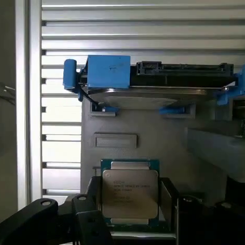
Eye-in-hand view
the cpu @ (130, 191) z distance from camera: 5.3in.
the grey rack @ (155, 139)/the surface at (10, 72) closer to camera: The grey rack @ (155, 139).
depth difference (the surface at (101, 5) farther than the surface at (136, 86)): 6.0in.
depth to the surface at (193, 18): 11.1in.
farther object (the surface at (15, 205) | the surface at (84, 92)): The surface at (15, 205).
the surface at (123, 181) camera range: 5.3in.
